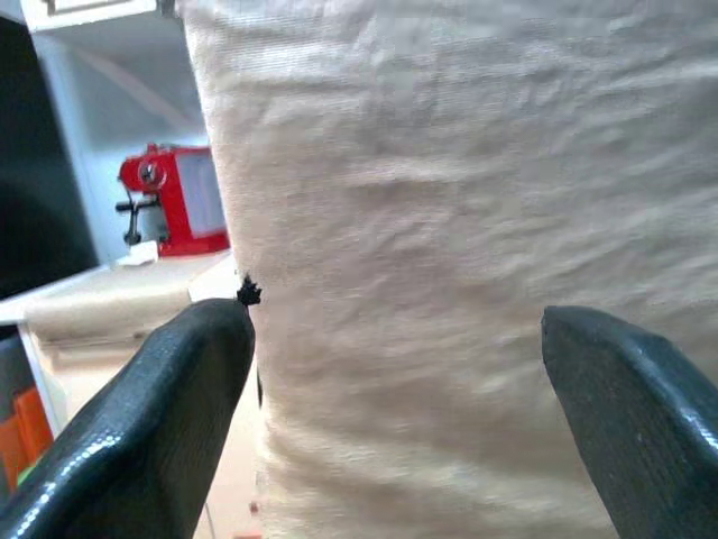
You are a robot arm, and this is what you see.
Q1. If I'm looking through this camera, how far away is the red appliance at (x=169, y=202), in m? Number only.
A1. 1.135

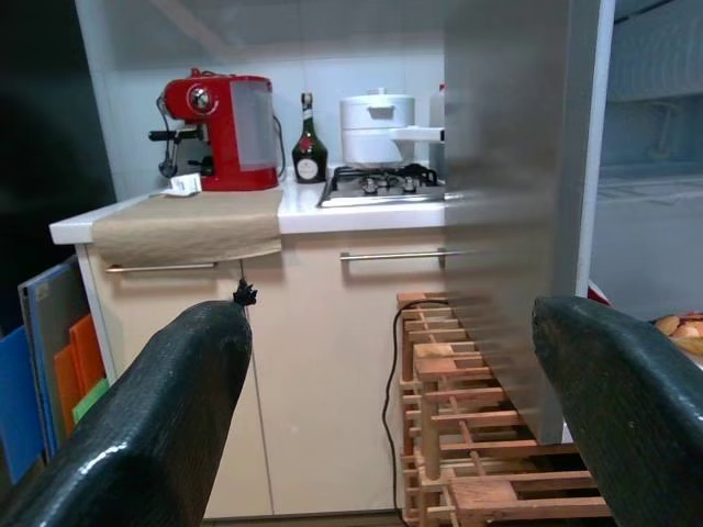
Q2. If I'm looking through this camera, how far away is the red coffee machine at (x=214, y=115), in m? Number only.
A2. 1.070

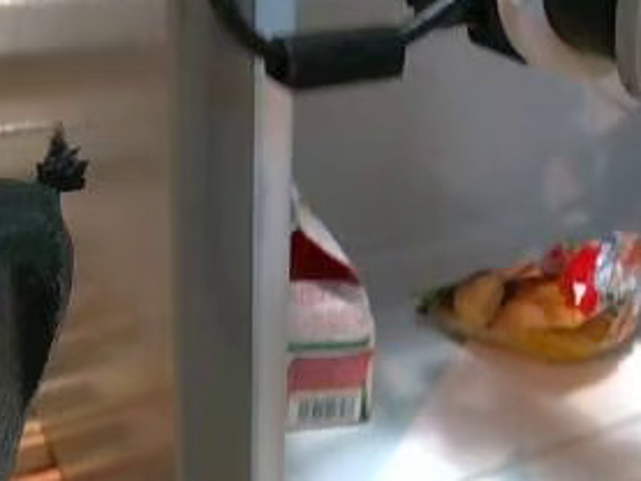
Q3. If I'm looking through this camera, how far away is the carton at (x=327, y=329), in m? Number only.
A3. 0.390

